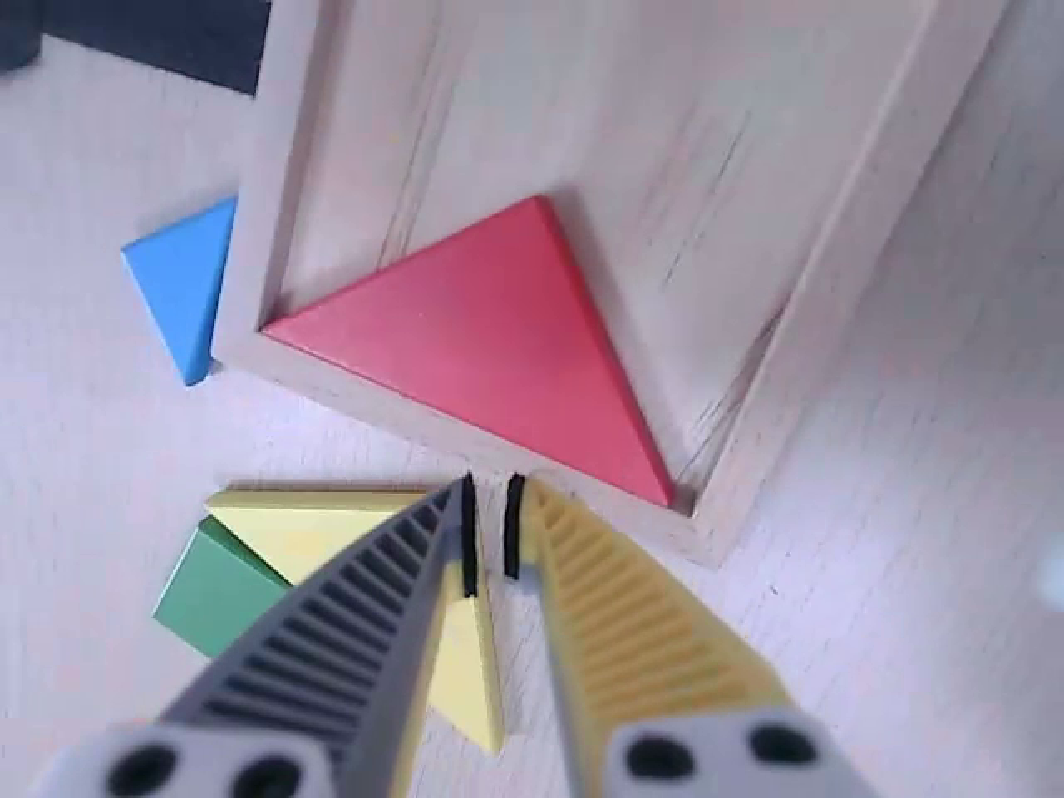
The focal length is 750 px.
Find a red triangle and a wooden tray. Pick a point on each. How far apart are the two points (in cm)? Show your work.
Red triangle: pixel (482, 325), depth: about 15.9 cm
Wooden tray: pixel (729, 153), depth: about 14.1 cm
Difference in the image plane: about 5.6 cm
Depth difference = 15.9 - 14.1 = 1.8 cm
Total distance = sqrt(difference in the image plane^2 + depth difference^2) = sqrt(5.6^2 + 1.8^2) = 5.9 cm
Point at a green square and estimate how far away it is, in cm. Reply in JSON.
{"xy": [220, 589], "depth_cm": 19.2}
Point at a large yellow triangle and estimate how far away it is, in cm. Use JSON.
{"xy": [293, 527], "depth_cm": 18.3}
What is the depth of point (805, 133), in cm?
13.8
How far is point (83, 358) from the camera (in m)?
0.190
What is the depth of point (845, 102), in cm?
13.4
